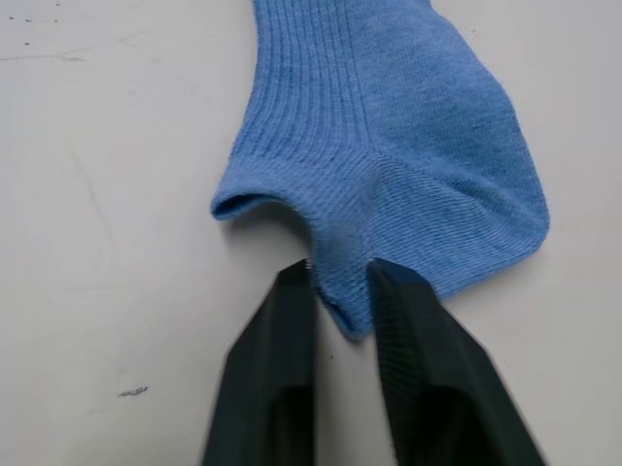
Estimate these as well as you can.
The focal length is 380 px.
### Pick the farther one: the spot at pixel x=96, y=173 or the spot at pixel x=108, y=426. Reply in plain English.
The spot at pixel x=96, y=173, it's more distant.

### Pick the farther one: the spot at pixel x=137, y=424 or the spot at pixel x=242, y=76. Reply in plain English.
The spot at pixel x=242, y=76, it's more distant.

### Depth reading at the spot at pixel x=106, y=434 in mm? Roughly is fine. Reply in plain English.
Maybe 83 mm.

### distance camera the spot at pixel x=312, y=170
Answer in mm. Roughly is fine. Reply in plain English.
Around 101 mm.

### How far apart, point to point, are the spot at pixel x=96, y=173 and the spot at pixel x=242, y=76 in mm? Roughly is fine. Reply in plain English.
I'd say 54 mm.

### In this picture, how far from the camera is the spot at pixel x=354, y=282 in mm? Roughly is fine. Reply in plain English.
Estimated at 98 mm.

